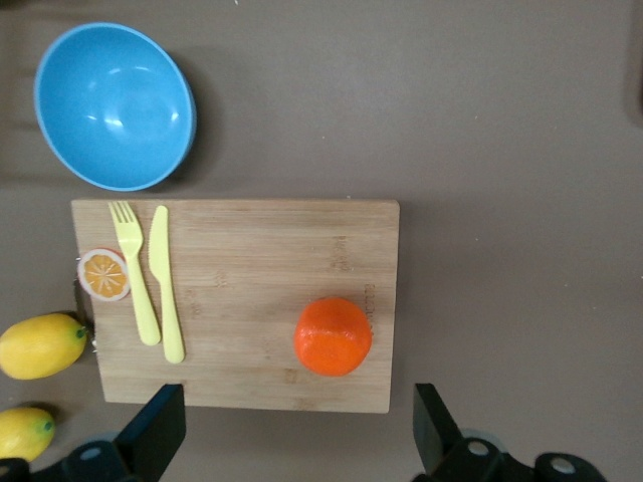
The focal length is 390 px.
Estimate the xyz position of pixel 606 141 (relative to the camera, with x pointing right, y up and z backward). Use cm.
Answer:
(26.5, 9.8, -36.3)

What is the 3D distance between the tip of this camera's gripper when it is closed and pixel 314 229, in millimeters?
235

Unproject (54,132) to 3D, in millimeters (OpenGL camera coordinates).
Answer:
(-236, 99, -338)

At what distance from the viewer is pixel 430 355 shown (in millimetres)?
429

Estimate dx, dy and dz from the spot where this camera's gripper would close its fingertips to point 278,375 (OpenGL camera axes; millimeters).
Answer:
(-41, -81, -266)

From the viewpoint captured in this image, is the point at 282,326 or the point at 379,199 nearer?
the point at 379,199

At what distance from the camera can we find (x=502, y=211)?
0.385 meters

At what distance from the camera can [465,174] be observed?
0.377 meters

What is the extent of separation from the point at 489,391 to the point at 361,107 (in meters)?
0.338

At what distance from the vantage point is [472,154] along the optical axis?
0.372 metres

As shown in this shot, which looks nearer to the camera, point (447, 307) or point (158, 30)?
point (158, 30)

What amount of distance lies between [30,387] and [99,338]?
131 mm

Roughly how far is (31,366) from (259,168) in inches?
12.22

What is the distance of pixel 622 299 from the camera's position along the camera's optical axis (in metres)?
0.401

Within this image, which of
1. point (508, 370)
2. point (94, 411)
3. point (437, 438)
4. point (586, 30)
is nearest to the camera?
point (437, 438)

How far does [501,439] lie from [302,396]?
0.239m

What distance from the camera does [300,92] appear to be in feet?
1.201

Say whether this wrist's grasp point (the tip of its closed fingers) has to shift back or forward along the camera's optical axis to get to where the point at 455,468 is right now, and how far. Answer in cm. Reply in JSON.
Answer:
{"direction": "back", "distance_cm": 6.8}

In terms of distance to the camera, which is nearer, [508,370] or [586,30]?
[586,30]

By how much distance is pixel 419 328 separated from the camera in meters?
0.422

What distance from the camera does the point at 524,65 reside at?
0.350 meters

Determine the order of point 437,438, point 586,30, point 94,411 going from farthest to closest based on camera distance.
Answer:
point 94,411, point 586,30, point 437,438

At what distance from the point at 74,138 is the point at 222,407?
0.327m

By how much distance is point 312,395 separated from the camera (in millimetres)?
435

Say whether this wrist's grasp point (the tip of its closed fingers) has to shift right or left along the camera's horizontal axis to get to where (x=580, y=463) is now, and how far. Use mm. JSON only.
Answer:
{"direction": "right", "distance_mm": 72}

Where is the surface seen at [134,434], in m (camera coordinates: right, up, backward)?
(-0.057, -0.056, -0.115)

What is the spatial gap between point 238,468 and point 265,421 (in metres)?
0.080
